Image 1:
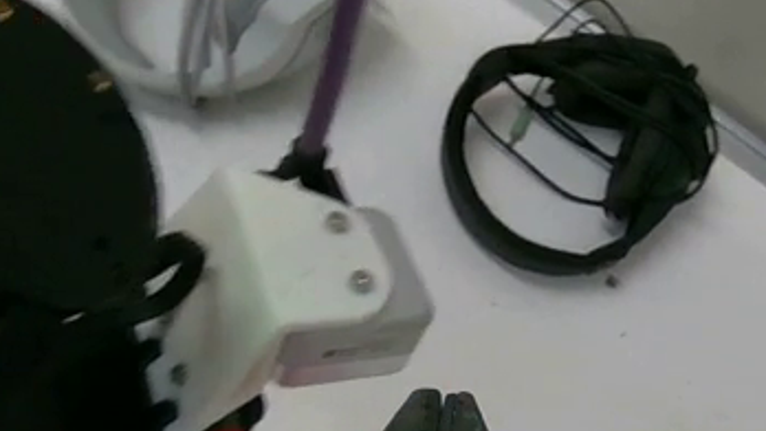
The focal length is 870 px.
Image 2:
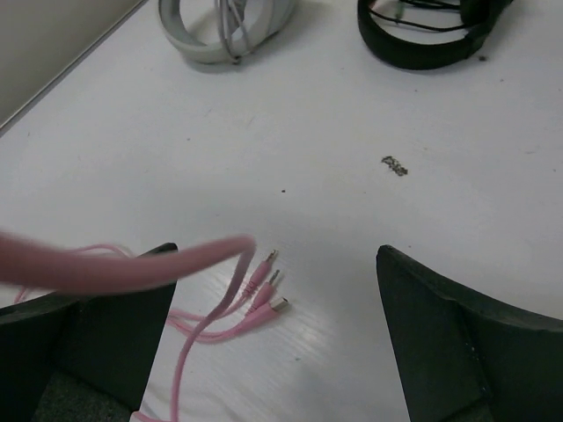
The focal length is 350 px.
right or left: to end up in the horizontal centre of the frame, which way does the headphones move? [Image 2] left
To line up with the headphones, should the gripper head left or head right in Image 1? left
